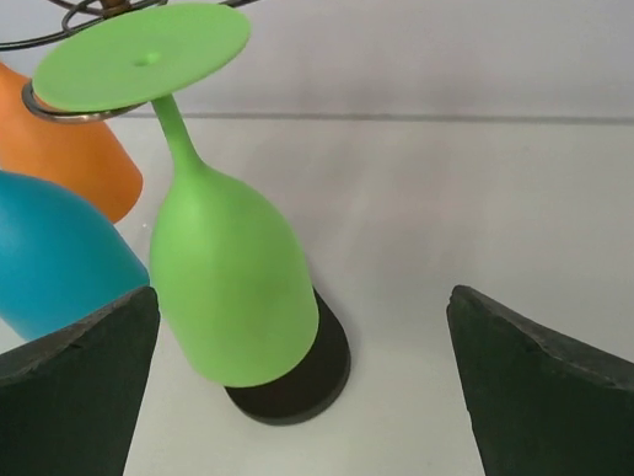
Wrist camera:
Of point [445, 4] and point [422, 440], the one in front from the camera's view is point [422, 440].
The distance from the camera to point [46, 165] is 30 cm.
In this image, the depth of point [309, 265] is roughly 52 cm.
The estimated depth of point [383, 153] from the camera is 63 cm.
